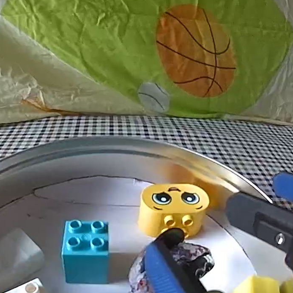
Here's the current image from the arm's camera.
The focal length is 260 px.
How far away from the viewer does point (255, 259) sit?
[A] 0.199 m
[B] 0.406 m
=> [A]
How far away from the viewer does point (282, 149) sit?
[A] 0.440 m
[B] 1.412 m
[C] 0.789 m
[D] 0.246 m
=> [A]
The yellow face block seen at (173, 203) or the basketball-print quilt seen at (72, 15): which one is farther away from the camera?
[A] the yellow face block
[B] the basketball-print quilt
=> [B]
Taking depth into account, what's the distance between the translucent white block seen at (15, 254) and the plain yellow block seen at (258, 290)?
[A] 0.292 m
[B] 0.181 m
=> [B]
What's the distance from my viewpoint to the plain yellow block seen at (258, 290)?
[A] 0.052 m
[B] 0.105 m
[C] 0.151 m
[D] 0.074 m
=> [C]
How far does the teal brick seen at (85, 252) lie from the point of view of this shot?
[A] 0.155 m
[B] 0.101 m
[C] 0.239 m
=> [A]
